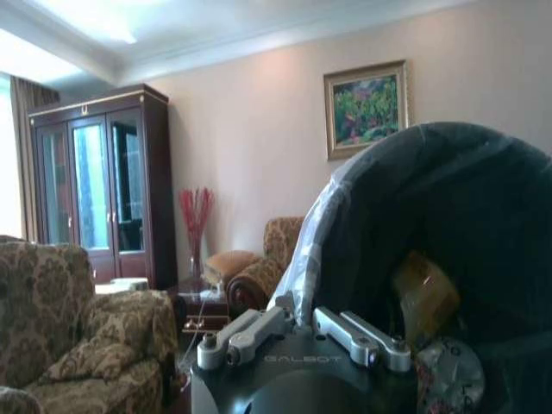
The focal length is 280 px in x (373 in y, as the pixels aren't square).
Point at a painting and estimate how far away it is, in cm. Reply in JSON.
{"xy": [365, 105], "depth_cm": 275.1}
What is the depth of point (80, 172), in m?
3.10
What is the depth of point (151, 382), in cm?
143.5
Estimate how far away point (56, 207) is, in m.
3.23
